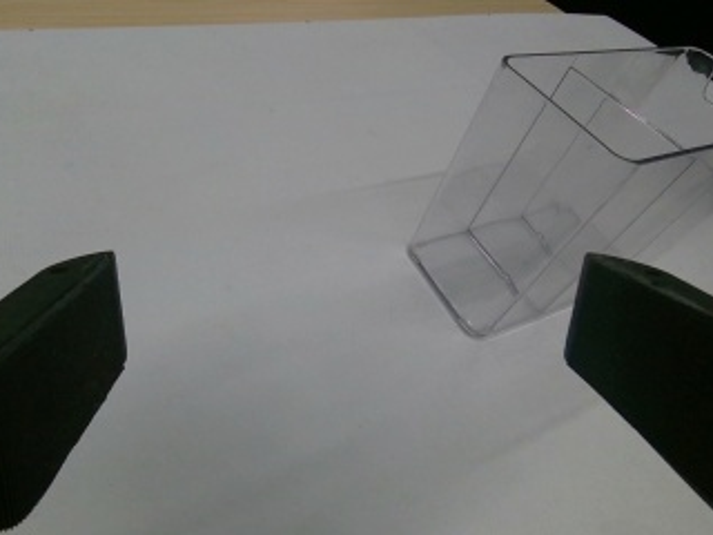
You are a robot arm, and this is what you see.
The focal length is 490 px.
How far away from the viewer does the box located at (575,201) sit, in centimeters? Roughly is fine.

That's 17 centimeters.

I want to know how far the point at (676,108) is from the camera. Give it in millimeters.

It's 241 millimeters away.

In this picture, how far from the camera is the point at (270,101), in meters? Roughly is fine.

0.30 meters, roughly.

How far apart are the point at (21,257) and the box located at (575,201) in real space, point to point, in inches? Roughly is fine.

8 inches

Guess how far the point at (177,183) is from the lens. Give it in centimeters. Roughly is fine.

That's 23 centimeters.

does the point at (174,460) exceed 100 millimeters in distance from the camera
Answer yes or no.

yes

